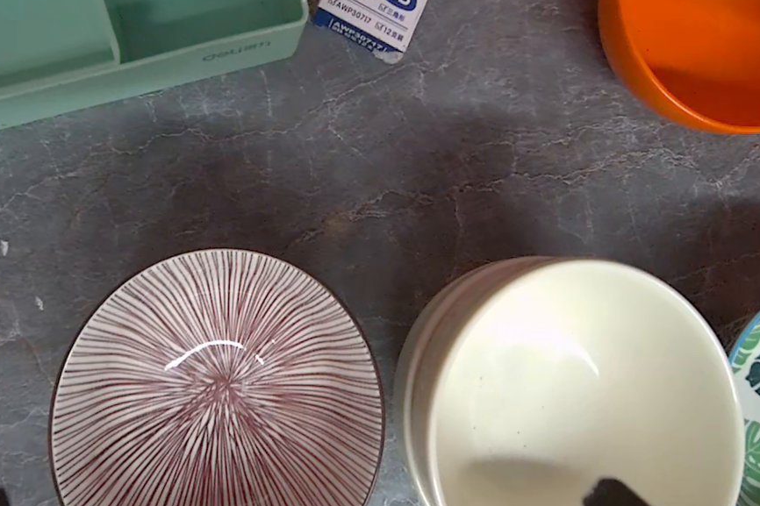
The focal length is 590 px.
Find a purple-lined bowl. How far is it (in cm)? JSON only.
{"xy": [218, 430], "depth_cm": 24.4}
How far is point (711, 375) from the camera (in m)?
0.211
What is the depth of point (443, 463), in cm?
23.3
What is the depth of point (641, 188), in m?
0.309
